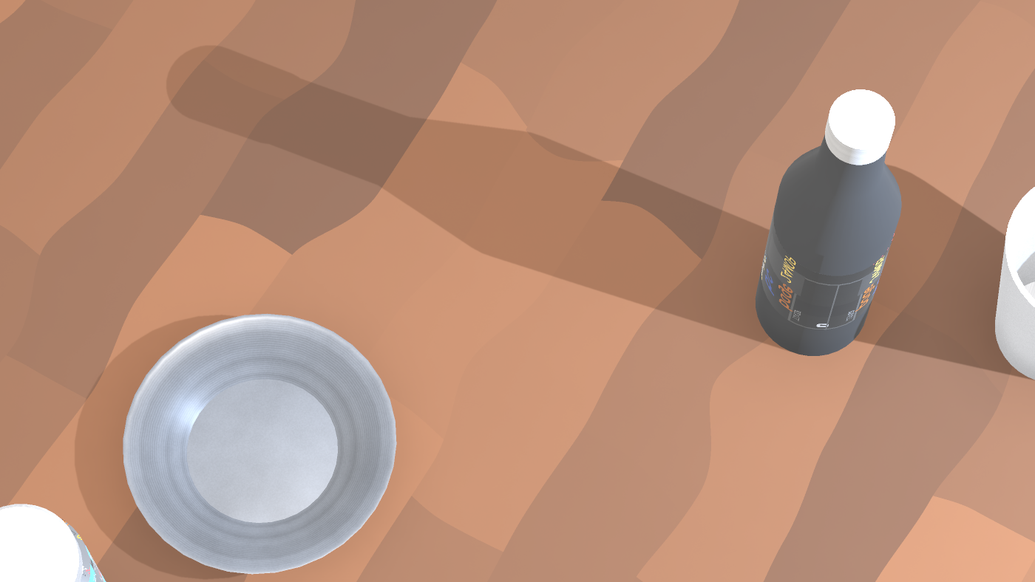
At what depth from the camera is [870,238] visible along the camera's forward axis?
4.178 feet

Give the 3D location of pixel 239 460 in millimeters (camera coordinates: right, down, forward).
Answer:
(-145, 88, 1384)

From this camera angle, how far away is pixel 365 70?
1471 mm

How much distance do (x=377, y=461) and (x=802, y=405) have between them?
225 mm

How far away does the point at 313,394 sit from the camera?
1397mm

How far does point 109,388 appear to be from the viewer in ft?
4.604

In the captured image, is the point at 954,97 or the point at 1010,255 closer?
the point at 1010,255

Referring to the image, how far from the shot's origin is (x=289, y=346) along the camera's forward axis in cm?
139.8

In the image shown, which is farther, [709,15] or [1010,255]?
[709,15]

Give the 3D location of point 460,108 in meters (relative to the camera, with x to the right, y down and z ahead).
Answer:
(-0.031, -0.100, 1.462)

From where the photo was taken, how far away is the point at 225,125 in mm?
1459

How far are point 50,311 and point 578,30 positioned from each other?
0.328 metres

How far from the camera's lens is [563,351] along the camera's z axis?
4.625 ft

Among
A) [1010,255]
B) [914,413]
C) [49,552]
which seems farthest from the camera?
[914,413]

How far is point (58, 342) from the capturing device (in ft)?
4.635

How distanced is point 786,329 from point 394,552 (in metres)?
0.234

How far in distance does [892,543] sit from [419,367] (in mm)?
263
